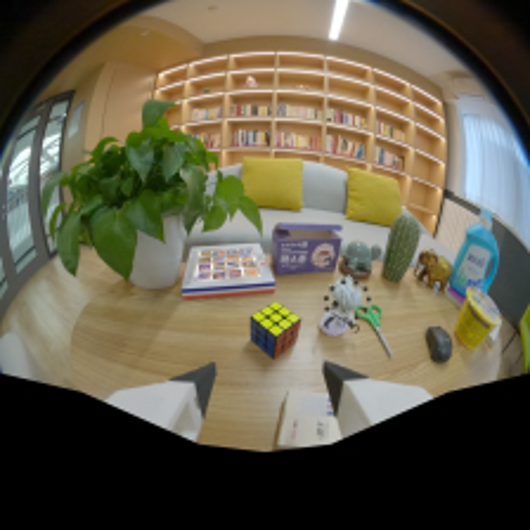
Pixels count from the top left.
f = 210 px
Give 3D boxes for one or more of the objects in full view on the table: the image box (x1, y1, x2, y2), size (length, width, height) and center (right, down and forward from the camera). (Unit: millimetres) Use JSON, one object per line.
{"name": "rubik's cube", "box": [251, 303, 300, 357], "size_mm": [54, 53, 55], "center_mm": [15, 102, 294]}

